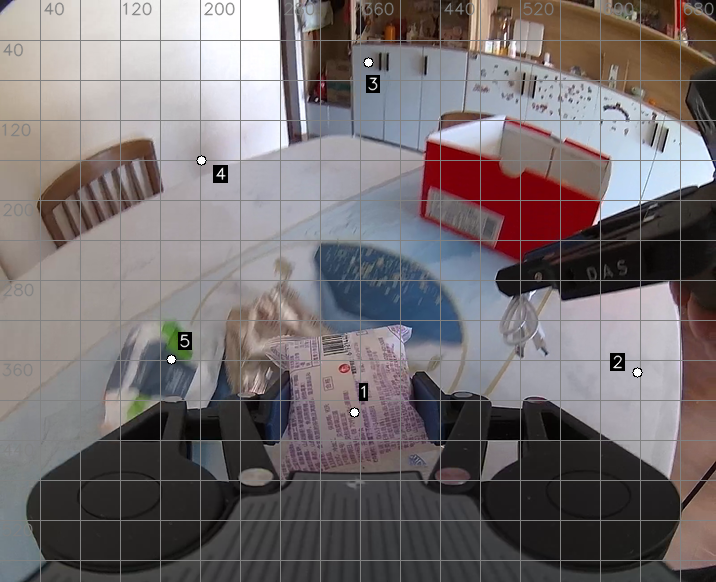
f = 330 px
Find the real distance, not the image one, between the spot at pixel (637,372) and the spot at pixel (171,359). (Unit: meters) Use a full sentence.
The segment joining the spot at pixel (637,372) and the spot at pixel (171,359) has a length of 0.405 meters.

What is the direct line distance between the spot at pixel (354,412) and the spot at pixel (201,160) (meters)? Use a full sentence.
The 3D distance between the spot at pixel (354,412) and the spot at pixel (201,160) comes to 1.267 meters.

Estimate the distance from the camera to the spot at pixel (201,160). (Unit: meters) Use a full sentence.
In this image, the depth of the spot at pixel (201,160) is roughly 1.097 meters.

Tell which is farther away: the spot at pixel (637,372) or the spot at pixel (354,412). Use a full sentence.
Of the spot at pixel (637,372) and the spot at pixel (354,412), the camera is farther from the spot at pixel (637,372).

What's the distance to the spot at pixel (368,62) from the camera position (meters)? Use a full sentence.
In this image, the depth of the spot at pixel (368,62) is roughly 2.066 meters.

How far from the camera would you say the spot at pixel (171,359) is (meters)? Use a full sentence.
The spot at pixel (171,359) appears at a camera distance of 0.215 meters.

